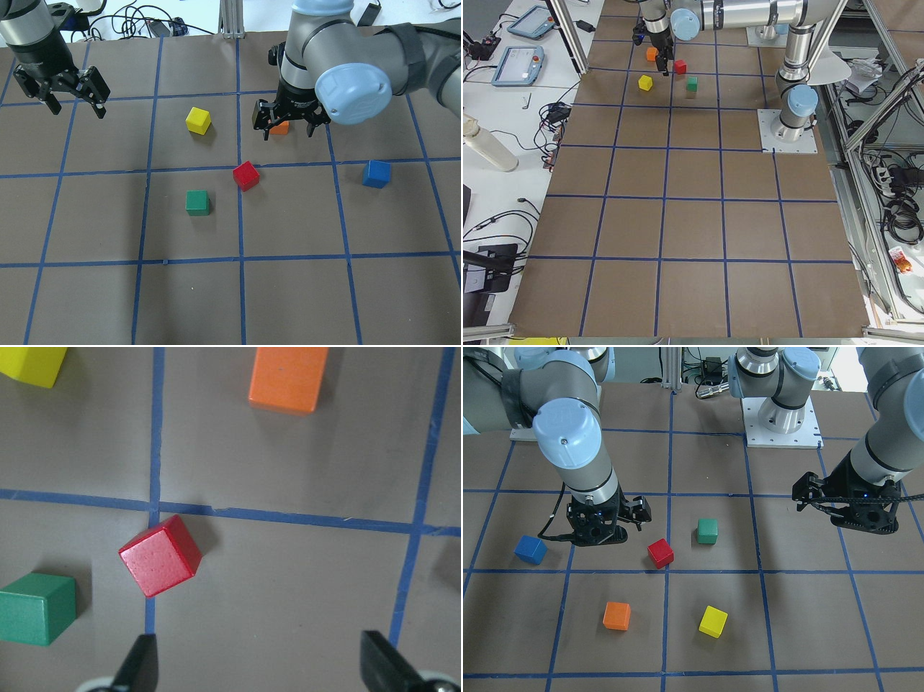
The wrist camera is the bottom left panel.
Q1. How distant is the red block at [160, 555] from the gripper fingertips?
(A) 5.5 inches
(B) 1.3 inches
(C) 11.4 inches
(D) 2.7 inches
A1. A

